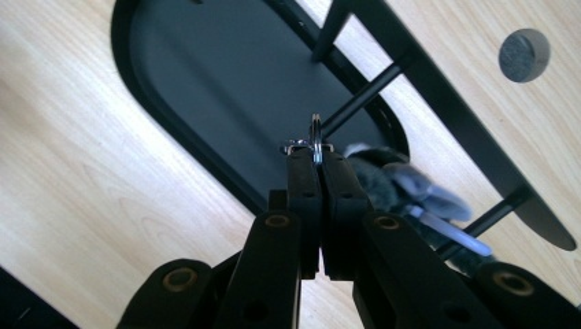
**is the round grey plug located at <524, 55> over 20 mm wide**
Yes.

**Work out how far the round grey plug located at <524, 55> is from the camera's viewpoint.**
About 284 mm.

